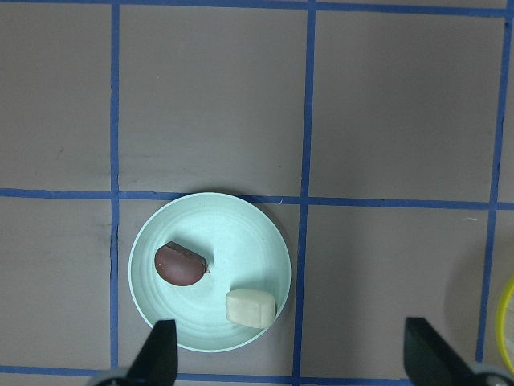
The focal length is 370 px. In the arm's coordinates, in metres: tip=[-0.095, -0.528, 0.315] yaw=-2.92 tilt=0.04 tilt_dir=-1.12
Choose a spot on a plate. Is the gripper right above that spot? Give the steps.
Plate: at (218, 225)
Spot straight below the gripper: (271, 225)
Gap right in the image ≈ -0.067 m
Gap up in the image ≈ -0.003 m
Image right, in the arm's axes = (cos(yaw), sin(yaw)) = (cos(-2.92), sin(-2.92)) = (-0.976, -0.220)
Image up, in the arm's axes = (-sin(yaw), cos(yaw)) = (0.220, -0.976)
Move = gap right × image right + gap up × image up = -0.067 × (-0.976, -0.220) + (-0.003) × (0.220, -0.976) = (0.065, 0.018) m
New position = tip + move = (-0.095, -0.528) + (0.065, 0.018) = (-0.030, -0.510) m
Distance to move = √(0.065² + 0.018²) = 0.067 m
Lined up (within 0.02 m)? 0.067 ≥ 0.02, so no
